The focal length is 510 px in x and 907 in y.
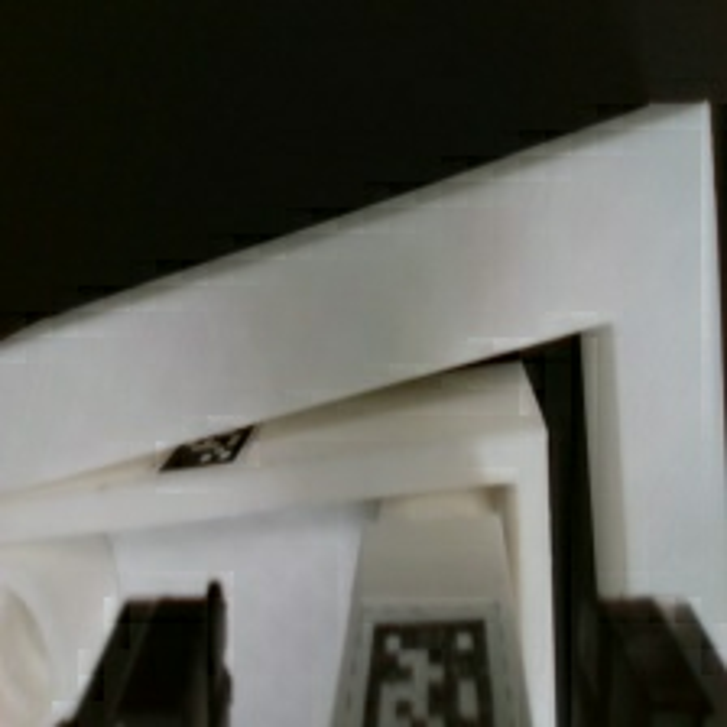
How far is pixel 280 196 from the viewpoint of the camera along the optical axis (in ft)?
0.437

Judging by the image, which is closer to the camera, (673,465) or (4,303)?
(673,465)

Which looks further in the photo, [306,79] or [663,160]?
[306,79]

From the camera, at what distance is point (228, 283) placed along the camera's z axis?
0.367 feet

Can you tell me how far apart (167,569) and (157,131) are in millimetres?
72

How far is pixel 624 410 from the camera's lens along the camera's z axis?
0.342ft

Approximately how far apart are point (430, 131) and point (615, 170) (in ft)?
0.144

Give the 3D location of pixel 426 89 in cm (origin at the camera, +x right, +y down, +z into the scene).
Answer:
(1.4, -3.7, 12.5)

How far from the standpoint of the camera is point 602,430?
0.113 meters

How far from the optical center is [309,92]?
0.422ft

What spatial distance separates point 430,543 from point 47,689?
109 mm

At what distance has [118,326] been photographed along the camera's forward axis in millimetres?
117

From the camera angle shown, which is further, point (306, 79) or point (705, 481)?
point (306, 79)

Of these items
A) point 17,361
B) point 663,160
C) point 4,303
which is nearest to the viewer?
point 663,160

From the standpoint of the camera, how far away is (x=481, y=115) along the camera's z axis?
124 millimetres

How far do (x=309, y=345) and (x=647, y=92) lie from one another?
3.31 inches

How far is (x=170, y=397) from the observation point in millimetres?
118

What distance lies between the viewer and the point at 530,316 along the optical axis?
10.4 centimetres

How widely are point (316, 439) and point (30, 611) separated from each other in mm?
85

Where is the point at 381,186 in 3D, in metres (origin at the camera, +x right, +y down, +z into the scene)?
(0.003, -0.024, 0.129)

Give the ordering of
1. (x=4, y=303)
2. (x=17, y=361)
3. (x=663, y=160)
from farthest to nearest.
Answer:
1. (x=4, y=303)
2. (x=17, y=361)
3. (x=663, y=160)

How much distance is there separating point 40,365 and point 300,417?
6.2 cm

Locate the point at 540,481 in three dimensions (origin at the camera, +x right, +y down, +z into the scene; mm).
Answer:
(35, 14, 105)
